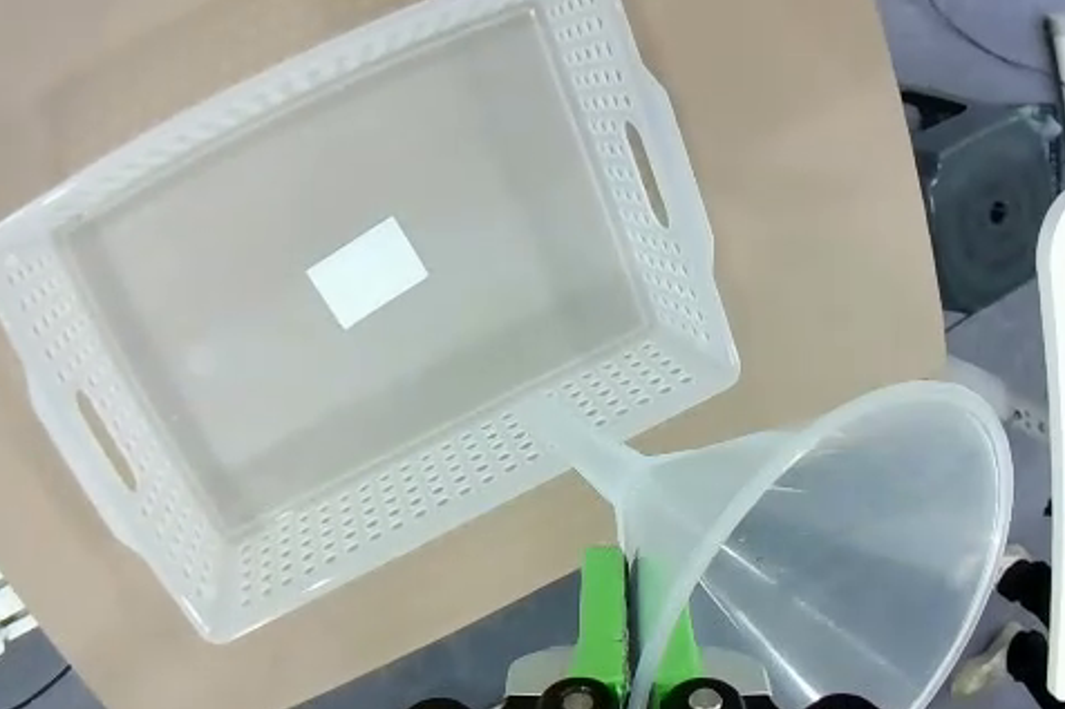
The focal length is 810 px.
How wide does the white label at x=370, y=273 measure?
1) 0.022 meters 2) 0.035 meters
2
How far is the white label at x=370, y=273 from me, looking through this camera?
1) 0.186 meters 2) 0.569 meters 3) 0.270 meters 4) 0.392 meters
4
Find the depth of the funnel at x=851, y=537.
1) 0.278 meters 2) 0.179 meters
2
